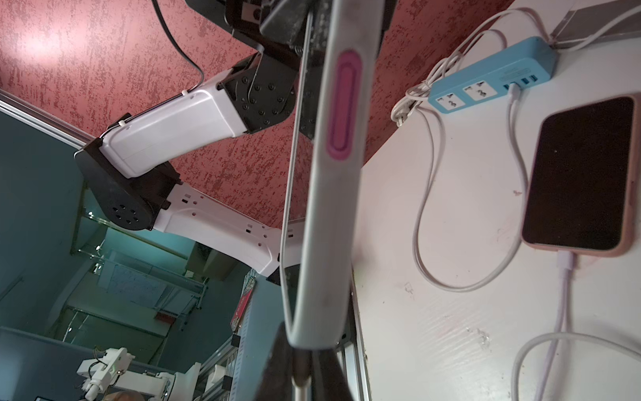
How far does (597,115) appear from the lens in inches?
11.35

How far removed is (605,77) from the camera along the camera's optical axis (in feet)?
1.001

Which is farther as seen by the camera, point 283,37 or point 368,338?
point 368,338

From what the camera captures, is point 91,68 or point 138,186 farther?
point 91,68

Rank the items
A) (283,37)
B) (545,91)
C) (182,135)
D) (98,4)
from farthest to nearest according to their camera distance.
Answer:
(98,4)
(545,91)
(182,135)
(283,37)

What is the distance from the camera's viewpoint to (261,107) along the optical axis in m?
0.258

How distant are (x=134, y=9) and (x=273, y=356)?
0.678 meters

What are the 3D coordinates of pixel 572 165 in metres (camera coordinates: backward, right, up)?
(-0.289, 0.252, 0.034)

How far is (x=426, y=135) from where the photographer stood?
1.673ft

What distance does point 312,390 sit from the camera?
73mm

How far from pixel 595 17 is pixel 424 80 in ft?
0.984

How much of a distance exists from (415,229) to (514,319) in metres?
0.169

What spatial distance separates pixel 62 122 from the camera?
629mm

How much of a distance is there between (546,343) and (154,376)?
1.112m

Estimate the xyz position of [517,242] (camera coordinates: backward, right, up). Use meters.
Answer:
(-0.308, 0.211, -0.041)

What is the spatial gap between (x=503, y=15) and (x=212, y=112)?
0.524m

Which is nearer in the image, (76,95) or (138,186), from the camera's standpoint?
(138,186)

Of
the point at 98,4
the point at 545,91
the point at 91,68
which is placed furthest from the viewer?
the point at 91,68

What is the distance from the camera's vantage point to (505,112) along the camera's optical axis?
39.1 cm

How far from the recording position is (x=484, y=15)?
0.538 metres

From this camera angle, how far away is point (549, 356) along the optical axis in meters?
0.252

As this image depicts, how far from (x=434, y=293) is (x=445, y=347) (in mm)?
60

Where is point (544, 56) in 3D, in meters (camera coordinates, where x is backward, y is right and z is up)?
(-0.347, 0.278, 0.168)
